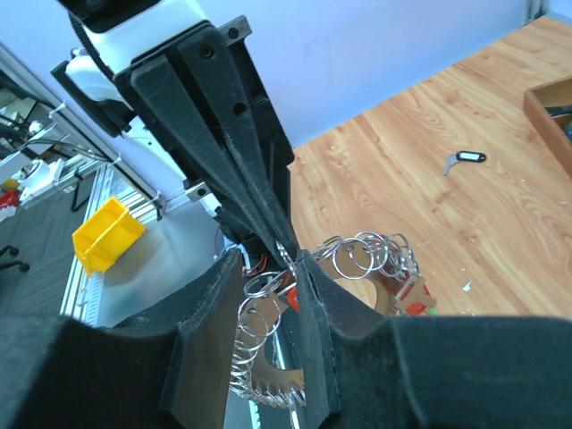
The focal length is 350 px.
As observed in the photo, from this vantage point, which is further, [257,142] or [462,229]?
[462,229]

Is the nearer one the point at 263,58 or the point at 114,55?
the point at 114,55

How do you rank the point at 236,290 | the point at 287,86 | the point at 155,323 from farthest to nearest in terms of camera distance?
the point at 287,86, the point at 236,290, the point at 155,323

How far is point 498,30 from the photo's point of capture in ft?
2.689

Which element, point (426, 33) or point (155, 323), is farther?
point (426, 33)

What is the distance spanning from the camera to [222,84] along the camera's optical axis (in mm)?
175

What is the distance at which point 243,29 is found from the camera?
7.39 inches

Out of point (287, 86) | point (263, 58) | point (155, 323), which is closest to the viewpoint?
point (155, 323)

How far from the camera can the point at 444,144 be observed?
0.659 metres

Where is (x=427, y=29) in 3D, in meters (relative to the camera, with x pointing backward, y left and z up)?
(-0.783, -0.328, 0.416)

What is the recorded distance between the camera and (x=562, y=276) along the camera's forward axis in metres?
0.445

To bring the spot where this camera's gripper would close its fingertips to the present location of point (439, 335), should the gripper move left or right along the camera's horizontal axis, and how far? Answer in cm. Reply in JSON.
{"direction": "right", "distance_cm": 2.1}

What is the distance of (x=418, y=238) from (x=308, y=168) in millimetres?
304

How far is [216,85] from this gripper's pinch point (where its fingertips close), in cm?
9.1

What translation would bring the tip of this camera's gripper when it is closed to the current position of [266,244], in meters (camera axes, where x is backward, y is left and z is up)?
(-0.031, 0.002, 0.003)

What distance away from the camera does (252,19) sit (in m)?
0.692

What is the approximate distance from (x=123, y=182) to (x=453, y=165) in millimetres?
944

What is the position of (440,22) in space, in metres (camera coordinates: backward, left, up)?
(-0.779, -0.355, 0.429)

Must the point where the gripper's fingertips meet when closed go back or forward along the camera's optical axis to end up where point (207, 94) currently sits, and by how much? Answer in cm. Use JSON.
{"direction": "forward", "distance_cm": 2.6}

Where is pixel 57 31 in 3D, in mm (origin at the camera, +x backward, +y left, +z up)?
(-618, 406, 324)

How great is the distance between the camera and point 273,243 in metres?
0.177

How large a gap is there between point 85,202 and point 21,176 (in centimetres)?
195.4

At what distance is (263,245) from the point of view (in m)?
0.643

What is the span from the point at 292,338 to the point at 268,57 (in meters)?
0.572

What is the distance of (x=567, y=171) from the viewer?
1.703 feet

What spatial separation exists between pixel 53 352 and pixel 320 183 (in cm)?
71.4

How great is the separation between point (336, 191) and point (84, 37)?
0.561 m
